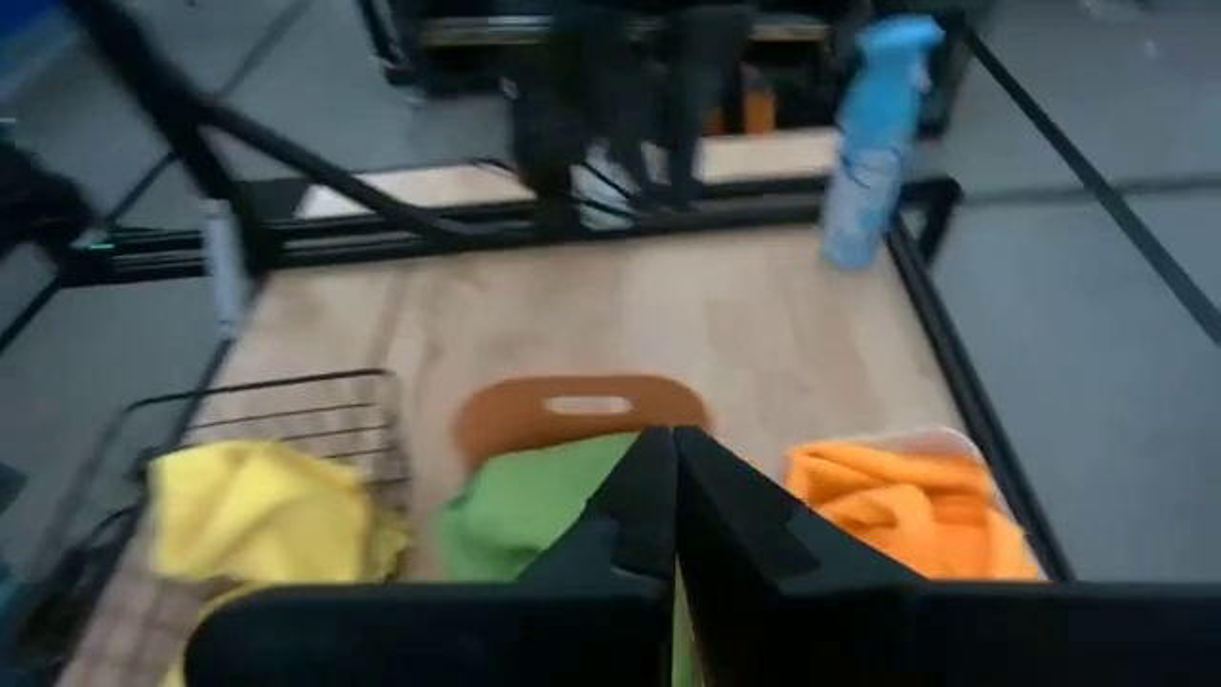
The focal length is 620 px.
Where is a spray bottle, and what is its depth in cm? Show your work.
Location: (880, 111)
Endpoints: (843, 131), (909, 149)
Size in the image = sqrt((909 - 843)^2 + (149 - 131)^2) = 68 px
True size ≈ 5.8 cm
Depth = focal length * true size / size in the image = 620 * 5.8 / 68 = 52.9 cm
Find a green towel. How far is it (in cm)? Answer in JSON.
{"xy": [506, 518], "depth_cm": 41.5}
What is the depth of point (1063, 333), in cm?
158.8
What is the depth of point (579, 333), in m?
0.629
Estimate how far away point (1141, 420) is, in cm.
140.8
